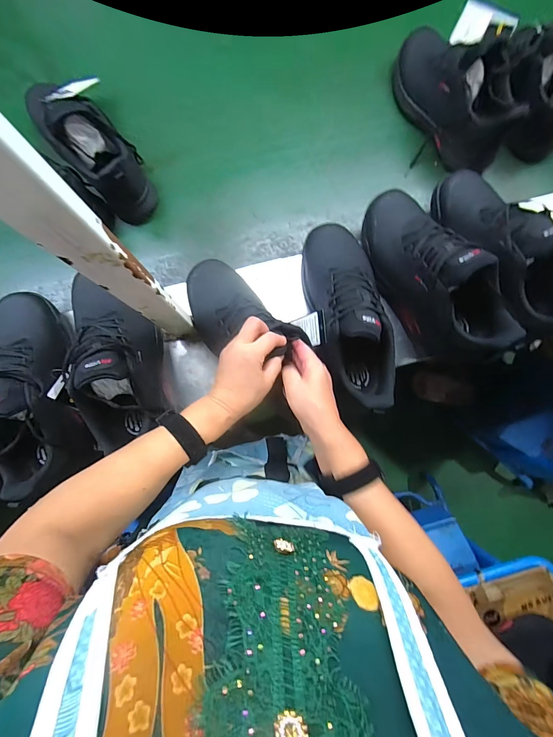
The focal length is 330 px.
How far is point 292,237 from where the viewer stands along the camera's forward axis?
607 mm

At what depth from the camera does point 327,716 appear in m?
0.135

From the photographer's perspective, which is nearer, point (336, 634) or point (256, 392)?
point (336, 634)

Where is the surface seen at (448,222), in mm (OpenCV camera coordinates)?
(285, -242, 538)

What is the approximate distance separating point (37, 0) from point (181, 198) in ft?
1.737

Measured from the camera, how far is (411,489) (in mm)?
1186

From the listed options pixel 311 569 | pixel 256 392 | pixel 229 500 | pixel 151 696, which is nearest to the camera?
pixel 151 696

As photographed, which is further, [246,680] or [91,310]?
[91,310]

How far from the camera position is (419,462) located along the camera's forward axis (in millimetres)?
1201

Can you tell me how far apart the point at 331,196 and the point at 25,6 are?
2.352 feet

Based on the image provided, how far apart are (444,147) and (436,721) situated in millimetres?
774

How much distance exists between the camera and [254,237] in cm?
60.7

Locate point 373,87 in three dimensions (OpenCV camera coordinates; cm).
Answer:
(19.4, -55.9, 64.7)

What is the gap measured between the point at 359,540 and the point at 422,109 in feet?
2.424

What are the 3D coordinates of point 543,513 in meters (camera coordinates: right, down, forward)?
(0.971, 0.527, 1.186)

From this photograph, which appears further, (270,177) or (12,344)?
(270,177)

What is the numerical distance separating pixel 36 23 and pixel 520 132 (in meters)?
0.950

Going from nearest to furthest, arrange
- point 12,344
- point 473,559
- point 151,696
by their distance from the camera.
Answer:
1. point 151,696
2. point 12,344
3. point 473,559

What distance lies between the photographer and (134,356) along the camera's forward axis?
1.469 feet

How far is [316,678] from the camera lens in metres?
0.146

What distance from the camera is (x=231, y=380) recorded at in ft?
1.232

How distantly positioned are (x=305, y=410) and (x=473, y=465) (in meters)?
1.124

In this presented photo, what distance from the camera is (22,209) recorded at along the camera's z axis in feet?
0.609
